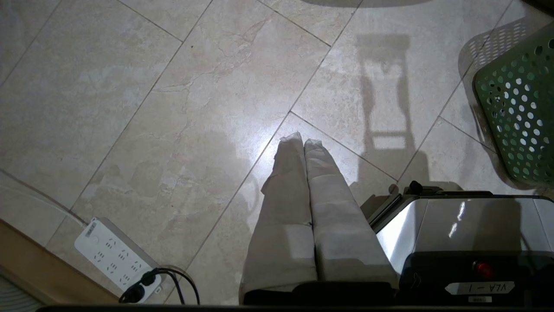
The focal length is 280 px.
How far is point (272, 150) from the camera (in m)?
0.72
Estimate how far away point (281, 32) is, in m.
0.74
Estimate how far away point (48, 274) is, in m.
0.68
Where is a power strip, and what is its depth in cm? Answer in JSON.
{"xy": [104, 245], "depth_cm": 68.4}
